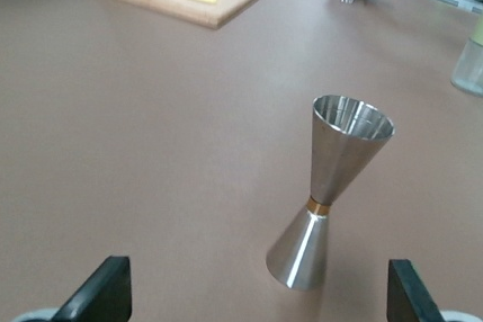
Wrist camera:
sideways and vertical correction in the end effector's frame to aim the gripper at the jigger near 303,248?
Right 1.9 centimetres, then down 3.9 centimetres
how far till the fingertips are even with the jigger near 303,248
10.6 centimetres
